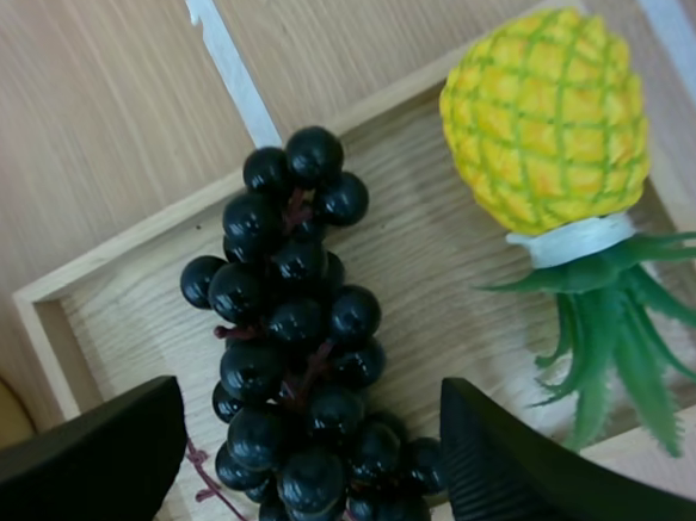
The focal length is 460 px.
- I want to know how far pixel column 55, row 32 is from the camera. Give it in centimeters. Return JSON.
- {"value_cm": 23.0}
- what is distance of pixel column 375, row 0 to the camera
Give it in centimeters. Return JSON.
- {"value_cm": 19.9}
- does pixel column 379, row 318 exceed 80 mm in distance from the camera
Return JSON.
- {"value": true}
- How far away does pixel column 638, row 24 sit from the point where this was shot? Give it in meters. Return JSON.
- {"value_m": 0.177}
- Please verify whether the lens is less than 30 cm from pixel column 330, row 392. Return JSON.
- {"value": true}
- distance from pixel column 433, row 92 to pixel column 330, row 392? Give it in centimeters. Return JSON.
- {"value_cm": 11.7}
